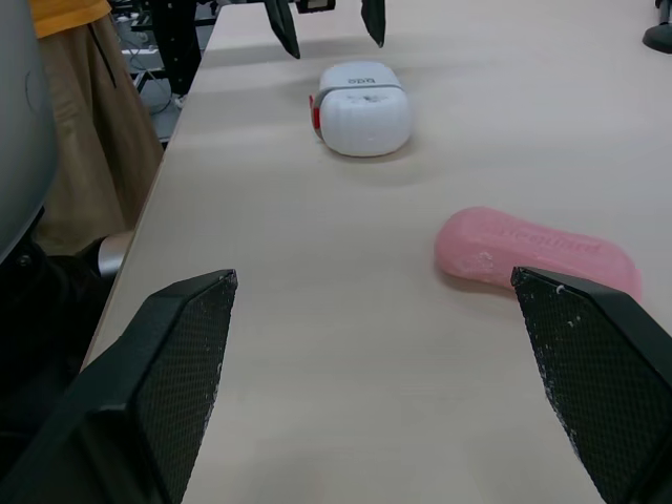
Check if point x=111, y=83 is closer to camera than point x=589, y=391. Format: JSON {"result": false}
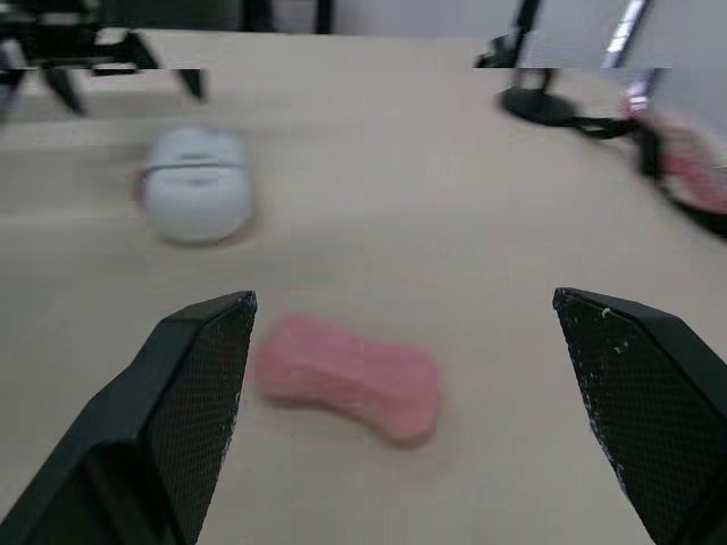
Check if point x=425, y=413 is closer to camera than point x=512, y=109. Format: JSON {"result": true}
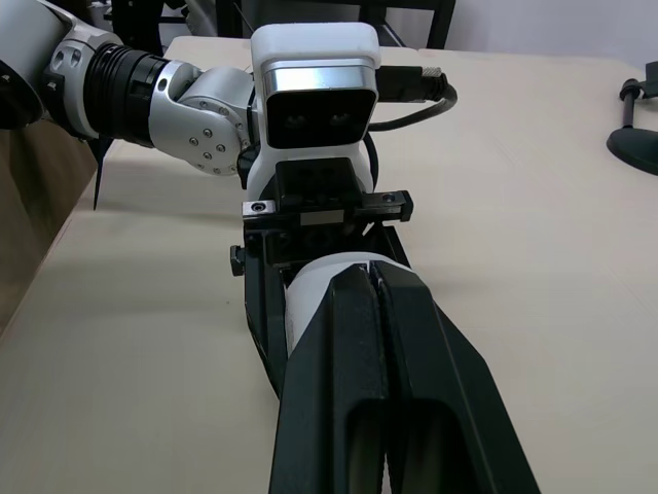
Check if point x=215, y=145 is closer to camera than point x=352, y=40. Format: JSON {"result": false}
